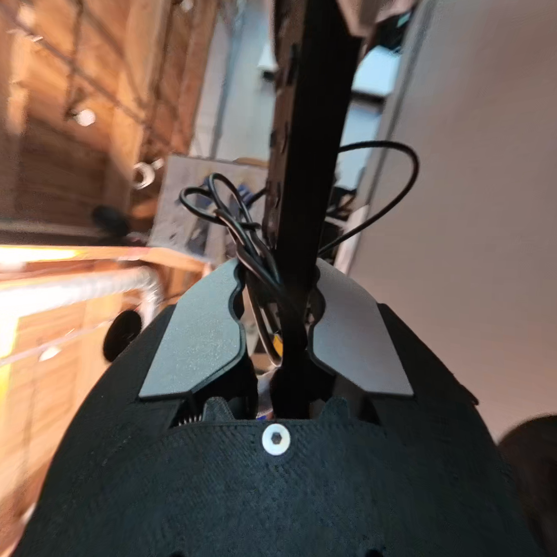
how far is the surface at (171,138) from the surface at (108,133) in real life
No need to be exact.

roughly 4 ft

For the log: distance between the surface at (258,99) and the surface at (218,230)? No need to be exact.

roughly 17 ft

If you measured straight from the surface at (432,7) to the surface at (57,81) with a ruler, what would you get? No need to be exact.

roughly 11 ft

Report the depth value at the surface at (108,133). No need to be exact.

roughly 9 ft

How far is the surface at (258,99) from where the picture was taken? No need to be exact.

roughly 15 ft

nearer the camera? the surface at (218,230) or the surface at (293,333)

the surface at (293,333)

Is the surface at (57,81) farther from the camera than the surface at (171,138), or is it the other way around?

the surface at (171,138)

